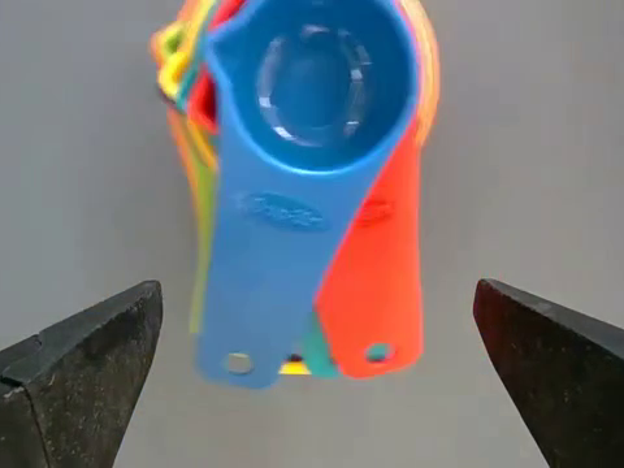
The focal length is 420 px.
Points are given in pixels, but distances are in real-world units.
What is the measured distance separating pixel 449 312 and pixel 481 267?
0.093 feet

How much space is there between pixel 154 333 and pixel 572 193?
8.10 inches

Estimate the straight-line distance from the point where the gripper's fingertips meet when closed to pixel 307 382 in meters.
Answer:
0.13

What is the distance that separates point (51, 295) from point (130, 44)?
0.13 metres

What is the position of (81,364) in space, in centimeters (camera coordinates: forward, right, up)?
(7.0, -4.0, -2.2)

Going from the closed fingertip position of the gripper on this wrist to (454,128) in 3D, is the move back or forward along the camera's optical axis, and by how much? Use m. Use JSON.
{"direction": "forward", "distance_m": 0.093}

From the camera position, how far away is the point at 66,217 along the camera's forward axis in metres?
0.20

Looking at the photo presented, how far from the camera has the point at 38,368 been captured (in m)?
0.06

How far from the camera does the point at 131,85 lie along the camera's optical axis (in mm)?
188

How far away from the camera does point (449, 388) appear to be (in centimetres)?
22.7

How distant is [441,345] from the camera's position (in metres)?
0.22

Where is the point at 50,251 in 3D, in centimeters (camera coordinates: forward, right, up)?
(19.9, -12.9, -0.9)

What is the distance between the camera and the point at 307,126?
118mm

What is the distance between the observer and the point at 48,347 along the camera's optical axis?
0.222 ft

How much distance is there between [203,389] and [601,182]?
22.6 centimetres

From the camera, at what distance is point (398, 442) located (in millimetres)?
232

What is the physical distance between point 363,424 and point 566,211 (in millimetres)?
151

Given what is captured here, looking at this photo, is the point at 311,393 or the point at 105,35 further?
the point at 311,393

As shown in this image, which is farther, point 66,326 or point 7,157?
point 7,157

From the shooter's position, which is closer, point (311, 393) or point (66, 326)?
point (66, 326)

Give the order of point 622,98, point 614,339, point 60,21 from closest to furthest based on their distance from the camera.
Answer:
1. point 614,339
2. point 60,21
3. point 622,98

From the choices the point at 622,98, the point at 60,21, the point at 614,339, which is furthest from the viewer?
the point at 622,98

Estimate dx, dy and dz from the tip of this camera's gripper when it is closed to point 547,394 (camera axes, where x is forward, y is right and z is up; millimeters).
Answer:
(-26, 41, -12)

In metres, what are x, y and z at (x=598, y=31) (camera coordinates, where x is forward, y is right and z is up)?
(0.199, 0.132, 0.093)

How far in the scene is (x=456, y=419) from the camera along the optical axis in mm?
231

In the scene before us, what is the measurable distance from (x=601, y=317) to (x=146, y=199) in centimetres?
24.0

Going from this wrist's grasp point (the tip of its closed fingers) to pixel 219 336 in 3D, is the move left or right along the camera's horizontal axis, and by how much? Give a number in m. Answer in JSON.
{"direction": "left", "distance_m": 0.037}
